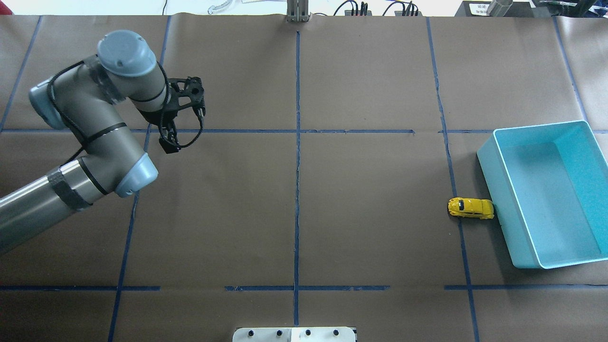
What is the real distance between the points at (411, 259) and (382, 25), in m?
0.704
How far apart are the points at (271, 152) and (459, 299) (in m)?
0.567
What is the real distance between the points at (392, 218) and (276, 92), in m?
0.466
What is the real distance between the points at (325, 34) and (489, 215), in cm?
68.5
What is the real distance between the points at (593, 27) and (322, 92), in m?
0.878
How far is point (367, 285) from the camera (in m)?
0.761
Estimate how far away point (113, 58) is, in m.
0.507
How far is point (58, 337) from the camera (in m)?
0.713
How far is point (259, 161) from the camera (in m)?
0.865
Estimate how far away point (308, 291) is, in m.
0.757
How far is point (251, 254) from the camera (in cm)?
78.5
